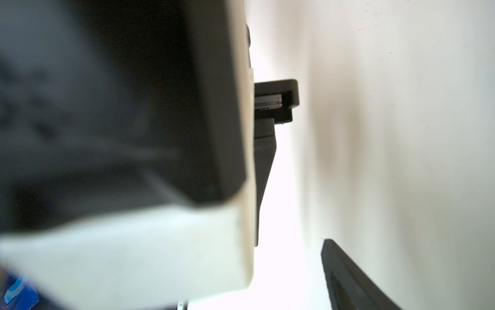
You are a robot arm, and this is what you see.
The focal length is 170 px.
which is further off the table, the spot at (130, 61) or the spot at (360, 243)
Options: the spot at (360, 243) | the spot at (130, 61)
the spot at (130, 61)
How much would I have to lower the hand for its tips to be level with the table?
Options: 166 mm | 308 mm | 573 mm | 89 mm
166 mm
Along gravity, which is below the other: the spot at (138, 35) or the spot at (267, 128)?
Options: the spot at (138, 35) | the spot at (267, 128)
the spot at (267, 128)
